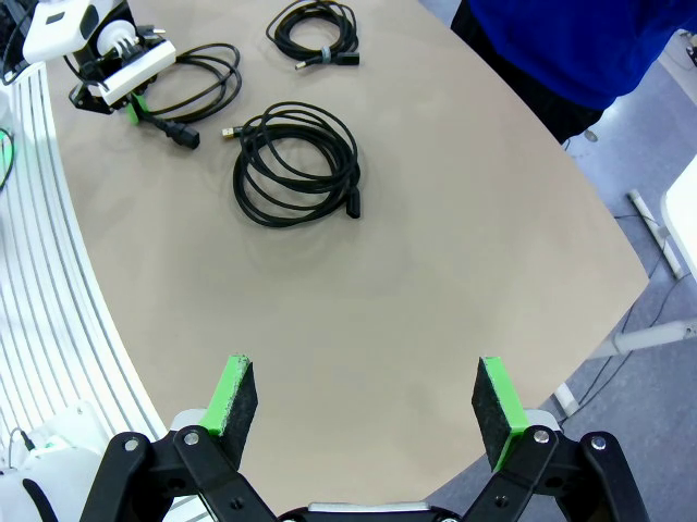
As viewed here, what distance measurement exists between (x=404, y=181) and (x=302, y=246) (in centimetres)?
14.0

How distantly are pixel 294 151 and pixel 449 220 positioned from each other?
0.19m

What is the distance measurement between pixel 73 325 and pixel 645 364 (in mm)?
1909

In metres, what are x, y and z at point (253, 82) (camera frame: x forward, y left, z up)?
(0.463, 0.129, 0.241)

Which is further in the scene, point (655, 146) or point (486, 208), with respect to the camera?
point (655, 146)

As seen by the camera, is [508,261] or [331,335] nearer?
[331,335]

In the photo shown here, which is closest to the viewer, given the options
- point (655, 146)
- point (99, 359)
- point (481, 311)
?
point (481, 311)

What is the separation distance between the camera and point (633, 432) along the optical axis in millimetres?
1237

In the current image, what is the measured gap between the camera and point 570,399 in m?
1.23

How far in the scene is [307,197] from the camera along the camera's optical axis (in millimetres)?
422

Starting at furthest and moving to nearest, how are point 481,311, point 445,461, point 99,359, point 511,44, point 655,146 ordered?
point 655,146 → point 511,44 → point 99,359 → point 481,311 → point 445,461

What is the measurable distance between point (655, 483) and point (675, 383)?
478mm

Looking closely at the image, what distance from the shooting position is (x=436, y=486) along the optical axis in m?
0.34

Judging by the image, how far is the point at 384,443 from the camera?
0.35m

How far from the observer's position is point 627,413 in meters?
1.26

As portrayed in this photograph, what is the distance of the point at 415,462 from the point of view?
1.153ft

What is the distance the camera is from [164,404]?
1.127 feet

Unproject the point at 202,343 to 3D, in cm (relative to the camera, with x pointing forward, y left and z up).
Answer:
(36.5, 14.9, -7.6)

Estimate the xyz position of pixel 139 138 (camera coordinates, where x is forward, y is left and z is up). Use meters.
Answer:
(0.425, 0.266, 0.160)

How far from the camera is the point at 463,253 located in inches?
16.53

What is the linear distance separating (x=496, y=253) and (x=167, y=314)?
1.186 feet

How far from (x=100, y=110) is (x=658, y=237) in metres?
2.12

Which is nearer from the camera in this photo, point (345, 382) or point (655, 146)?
point (345, 382)
